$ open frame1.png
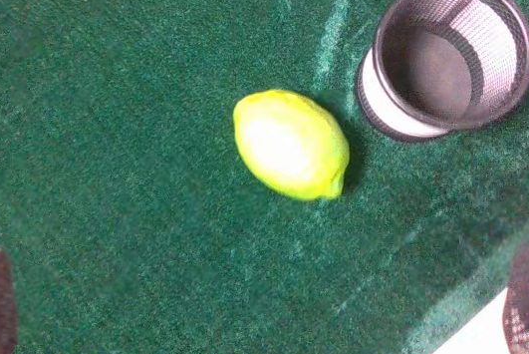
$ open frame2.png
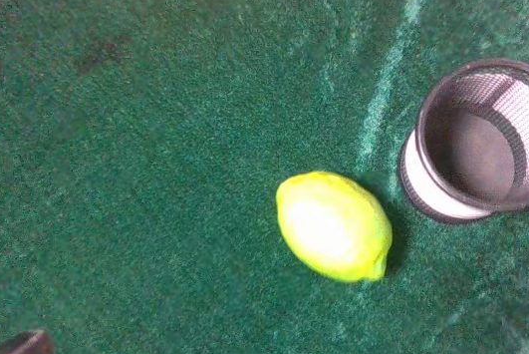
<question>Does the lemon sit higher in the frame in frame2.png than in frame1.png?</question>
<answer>no</answer>
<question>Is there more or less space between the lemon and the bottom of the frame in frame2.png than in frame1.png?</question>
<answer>less</answer>
